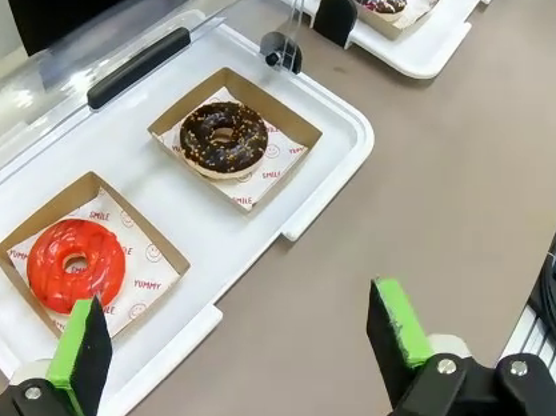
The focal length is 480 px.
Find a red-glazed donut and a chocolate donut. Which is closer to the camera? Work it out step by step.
Red-glazed donut: at (74, 238), depth ≈ 42.2 cm
Chocolate donut: at (222, 135), depth ≈ 50.5 cm
Comparison: 42.2 < 50.5
Closer: red-glazed donut
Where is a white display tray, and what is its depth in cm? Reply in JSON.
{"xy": [222, 239], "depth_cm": 46.9}
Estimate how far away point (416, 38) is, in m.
0.656
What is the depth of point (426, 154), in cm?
55.2
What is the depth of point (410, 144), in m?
0.556
